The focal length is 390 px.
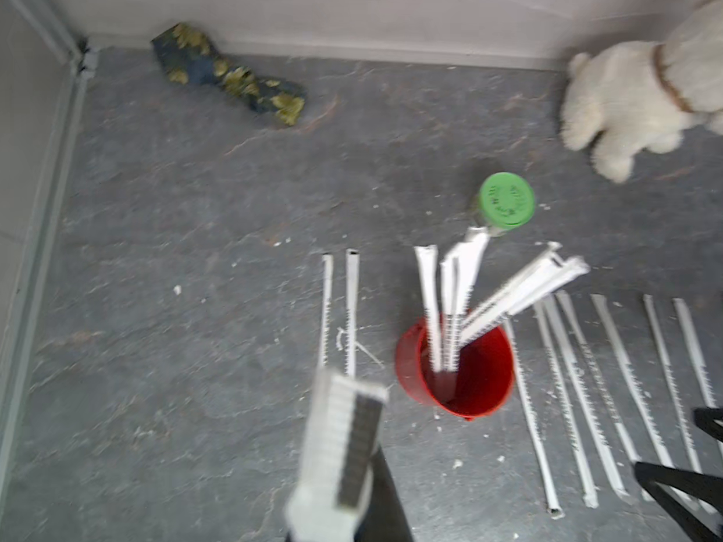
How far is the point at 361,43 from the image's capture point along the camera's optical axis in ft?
1.889

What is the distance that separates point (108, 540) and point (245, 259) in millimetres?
303

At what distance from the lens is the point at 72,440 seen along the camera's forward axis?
0.423 m

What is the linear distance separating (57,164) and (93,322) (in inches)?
8.70

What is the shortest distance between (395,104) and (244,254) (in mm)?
295

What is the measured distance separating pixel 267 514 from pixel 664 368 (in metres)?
0.504

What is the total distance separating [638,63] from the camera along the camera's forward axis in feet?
1.589

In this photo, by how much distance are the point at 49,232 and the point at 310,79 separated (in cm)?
39.3

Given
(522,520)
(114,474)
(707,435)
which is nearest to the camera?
(114,474)

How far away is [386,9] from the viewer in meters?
0.527

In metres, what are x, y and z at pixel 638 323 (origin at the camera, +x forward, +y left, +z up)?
(0.526, -0.357, -0.061)

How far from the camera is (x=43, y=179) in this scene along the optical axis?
0.516 meters

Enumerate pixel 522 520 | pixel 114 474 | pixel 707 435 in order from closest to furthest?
pixel 114 474 → pixel 522 520 → pixel 707 435

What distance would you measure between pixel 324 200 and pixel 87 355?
1.068 feet

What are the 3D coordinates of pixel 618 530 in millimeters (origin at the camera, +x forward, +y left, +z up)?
(468, -286, -270)

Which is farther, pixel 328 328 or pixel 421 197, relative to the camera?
pixel 421 197

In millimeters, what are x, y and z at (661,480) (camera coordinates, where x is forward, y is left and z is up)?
(304, -218, -141)

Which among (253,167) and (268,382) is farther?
(253,167)

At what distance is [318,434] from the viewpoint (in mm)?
69

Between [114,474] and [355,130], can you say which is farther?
[355,130]

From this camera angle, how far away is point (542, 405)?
1.603ft

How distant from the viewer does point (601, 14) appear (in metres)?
0.551

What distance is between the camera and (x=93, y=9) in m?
0.504
